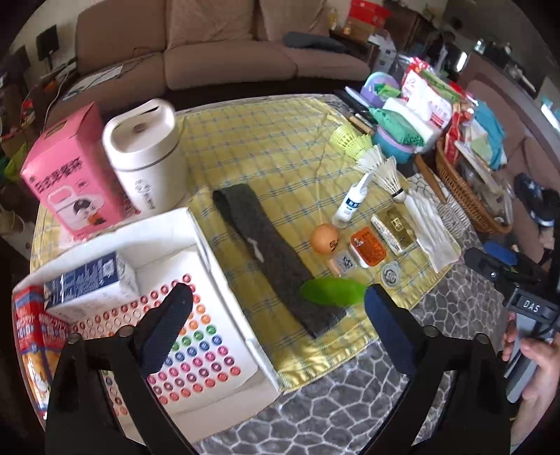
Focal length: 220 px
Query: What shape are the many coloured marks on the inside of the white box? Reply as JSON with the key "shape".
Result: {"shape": "round"}
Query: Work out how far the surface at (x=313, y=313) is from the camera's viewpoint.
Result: around 22.6cm
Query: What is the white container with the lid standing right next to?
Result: It is standing next to a pink box.
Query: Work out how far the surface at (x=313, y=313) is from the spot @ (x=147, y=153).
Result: around 25.0cm
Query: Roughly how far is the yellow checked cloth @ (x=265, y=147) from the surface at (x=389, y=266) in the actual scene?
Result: around 29.2cm
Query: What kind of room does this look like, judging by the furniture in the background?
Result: It looks like a living room with a brown sofa at the back.
